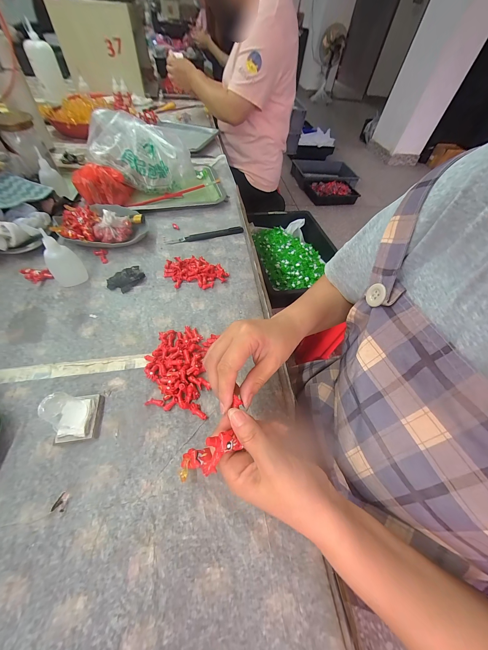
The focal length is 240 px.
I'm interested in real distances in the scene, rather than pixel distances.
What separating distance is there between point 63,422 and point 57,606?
5.77 inches

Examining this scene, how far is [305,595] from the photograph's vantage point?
0.205 metres

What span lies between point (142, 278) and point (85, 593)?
0.375 metres

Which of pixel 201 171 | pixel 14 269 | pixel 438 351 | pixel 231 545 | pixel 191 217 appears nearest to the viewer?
pixel 438 351

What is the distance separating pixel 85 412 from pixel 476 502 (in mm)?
354

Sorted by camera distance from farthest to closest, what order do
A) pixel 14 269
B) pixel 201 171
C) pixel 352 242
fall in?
1. pixel 201 171
2. pixel 14 269
3. pixel 352 242

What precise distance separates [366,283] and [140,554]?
1.195 feet

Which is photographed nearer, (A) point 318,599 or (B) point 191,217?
(A) point 318,599

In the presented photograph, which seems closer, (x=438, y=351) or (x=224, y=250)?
(x=438, y=351)

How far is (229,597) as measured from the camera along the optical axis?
20.2cm

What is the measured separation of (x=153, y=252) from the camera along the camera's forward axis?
1.503 ft

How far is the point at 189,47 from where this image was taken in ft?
4.449

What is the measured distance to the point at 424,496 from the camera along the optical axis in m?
0.184

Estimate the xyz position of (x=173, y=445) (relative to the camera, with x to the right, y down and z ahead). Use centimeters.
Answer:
(-8.0, 13.6, 26.8)

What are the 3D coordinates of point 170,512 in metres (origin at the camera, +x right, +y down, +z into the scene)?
(-0.072, 0.184, 0.232)

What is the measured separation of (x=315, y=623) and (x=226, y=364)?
0.227 meters

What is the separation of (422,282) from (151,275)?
393 mm

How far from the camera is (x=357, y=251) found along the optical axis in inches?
11.64

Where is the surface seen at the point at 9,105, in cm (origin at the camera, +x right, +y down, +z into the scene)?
(-60.7, -56.8, 61.3)

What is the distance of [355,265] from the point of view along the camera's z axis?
0.301m

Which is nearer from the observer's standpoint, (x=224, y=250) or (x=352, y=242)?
(x=352, y=242)

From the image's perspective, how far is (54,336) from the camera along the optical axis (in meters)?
0.336

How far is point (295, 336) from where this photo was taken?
0.865ft
